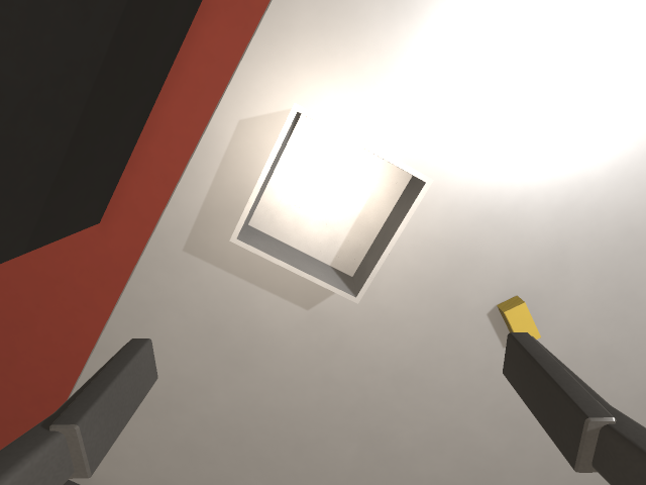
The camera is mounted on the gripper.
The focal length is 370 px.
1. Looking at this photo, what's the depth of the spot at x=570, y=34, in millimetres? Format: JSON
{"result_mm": 365}
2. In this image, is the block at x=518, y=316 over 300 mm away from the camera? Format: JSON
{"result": true}
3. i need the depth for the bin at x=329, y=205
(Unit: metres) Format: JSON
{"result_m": 0.414}
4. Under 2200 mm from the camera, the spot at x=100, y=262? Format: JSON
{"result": true}
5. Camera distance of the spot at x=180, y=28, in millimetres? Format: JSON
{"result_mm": 982}
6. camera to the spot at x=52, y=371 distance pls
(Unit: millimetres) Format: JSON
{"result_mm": 1359}
